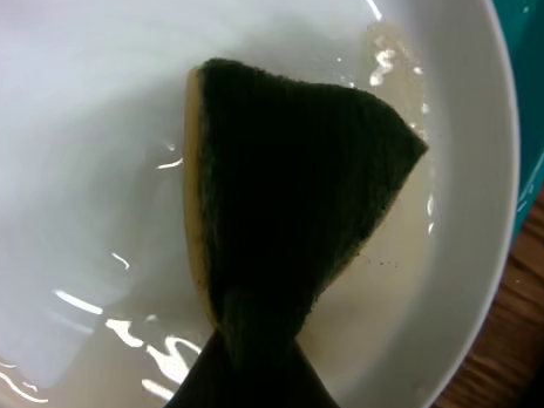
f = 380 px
Compare the spot at [464, 265] with the sponge at [290, 194]: which one is closer to the camera? -> sponge at [290, 194]
dist the sponge at [290, 194] to the spot at [464, 265] in metres? A rough figure will do. -> 0.06
What is the distance between the camera and the spot at [274, 18] in metres? A rough figure will do. -> 0.10
Depth estimate for the spot at [413, 209], please. Use metres. A rough figure will do. -> 0.11
How far does the spot at [494, 181] lie from the point of view of this shot in metres? A rough figure will do. -> 0.10
the spot at [79, 388] further than 0.14 metres from cam
Reply YES or NO. -> NO
From the camera, how far is the spot at [482, 167] in metres? A rough figure will do. -> 0.10
